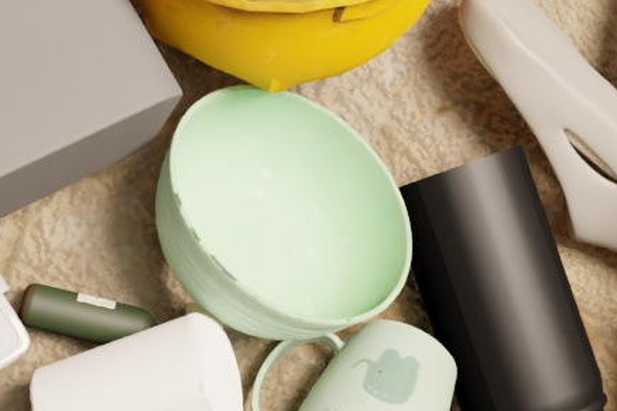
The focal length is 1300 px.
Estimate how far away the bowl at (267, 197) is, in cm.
72.2
